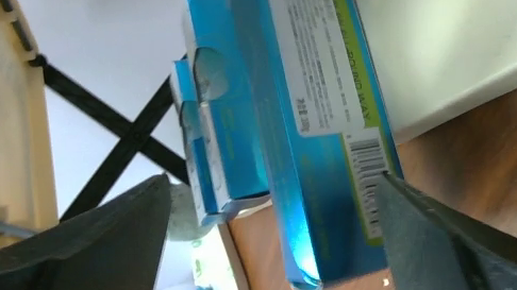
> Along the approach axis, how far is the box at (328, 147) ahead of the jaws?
21 mm
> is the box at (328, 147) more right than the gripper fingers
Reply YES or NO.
YES
